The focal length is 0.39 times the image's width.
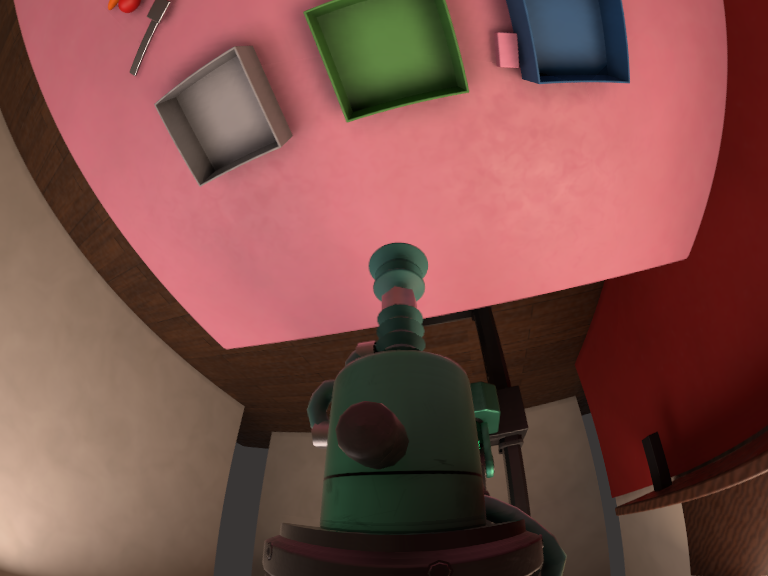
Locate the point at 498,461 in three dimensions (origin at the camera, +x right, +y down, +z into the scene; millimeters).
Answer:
(1195, 1810, 2596)

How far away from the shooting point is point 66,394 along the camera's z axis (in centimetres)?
110.1

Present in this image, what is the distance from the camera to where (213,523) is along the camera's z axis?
192.4 cm

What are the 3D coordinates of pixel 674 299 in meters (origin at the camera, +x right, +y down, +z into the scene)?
(1.274, 0.050, 0.868)

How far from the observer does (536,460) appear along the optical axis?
8.051 ft

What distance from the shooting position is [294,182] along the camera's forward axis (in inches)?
15.45

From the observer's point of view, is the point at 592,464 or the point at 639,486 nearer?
the point at 639,486

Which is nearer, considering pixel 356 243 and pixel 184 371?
pixel 356 243

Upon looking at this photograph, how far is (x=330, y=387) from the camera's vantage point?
8.9cm

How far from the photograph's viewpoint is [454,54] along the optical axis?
0.807 ft

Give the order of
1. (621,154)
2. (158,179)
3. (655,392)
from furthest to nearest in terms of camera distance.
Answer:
(655,392), (158,179), (621,154)

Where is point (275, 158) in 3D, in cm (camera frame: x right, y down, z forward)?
(-14.9, -17.8, 36.5)

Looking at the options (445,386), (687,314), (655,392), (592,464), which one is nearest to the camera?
(445,386)

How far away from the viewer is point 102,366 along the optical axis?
1472 mm

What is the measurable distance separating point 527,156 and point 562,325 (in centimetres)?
189.6

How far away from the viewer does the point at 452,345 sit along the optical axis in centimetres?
200.0

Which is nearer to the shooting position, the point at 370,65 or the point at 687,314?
the point at 370,65

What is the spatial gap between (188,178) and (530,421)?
3476 millimetres

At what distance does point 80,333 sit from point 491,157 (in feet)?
8.470

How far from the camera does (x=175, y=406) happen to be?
6.824ft

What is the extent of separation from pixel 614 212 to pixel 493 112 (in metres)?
0.287

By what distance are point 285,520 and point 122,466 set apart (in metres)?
2.081

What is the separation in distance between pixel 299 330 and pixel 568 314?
1.842 m
